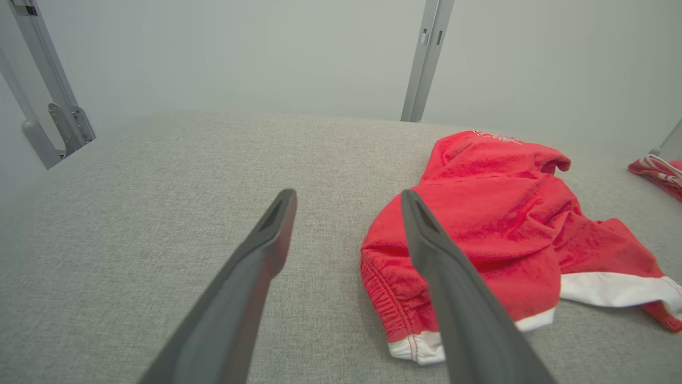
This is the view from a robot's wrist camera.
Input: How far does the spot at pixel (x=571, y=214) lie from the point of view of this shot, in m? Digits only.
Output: 0.227
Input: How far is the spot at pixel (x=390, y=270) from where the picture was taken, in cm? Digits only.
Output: 17.3
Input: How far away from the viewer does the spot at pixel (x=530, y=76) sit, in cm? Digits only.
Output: 77.3
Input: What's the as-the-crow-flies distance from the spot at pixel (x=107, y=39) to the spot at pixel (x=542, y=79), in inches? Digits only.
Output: 49.2
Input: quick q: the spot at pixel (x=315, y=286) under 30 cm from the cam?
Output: Yes
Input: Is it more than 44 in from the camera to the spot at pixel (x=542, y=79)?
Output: No
